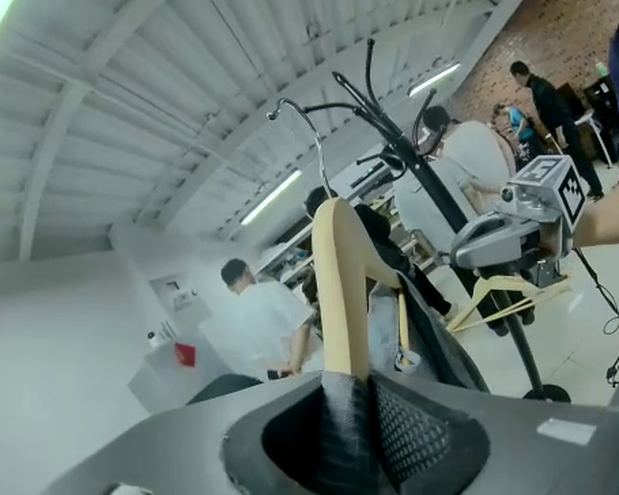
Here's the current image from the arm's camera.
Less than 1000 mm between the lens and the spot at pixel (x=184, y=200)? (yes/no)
no
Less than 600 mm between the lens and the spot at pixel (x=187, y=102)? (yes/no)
no
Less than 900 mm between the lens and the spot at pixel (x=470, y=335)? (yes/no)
no
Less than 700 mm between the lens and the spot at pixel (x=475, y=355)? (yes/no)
no
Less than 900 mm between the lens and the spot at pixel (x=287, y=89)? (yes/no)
no
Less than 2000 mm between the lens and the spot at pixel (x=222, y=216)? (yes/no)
no
